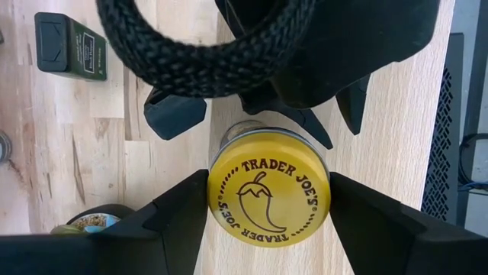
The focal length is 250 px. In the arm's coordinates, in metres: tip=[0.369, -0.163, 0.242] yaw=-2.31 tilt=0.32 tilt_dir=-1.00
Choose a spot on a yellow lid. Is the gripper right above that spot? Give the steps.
Yellow lid: pixel (270, 191)
Spot straight below the gripper: (269, 181)
Error right in the picture ≈ -0.003 m
Error up in the picture ≈ 0.000 m
Picture right, in the arm's axes = (cos(yaw), sin(yaw)) = (cos(-2.31), sin(-2.31)) = (-0.674, -0.739)
Picture up, in the arm's axes = (-sin(yaw), cos(yaw)) = (0.739, -0.674)
Move = error right · picture right + error up · picture up = -0.003 · (-0.674, -0.739) + 0.000 · (0.739, -0.674) = (0.002, 0.002) m
Target = tip + move = (0.369, -0.163) + (0.002, 0.002) = (0.371, -0.161) m
Distance to move = √(0.002² + 0.002²) = 0.003 m
Lined up (within 0.02 m)? 0.003 < 0.02, so yes
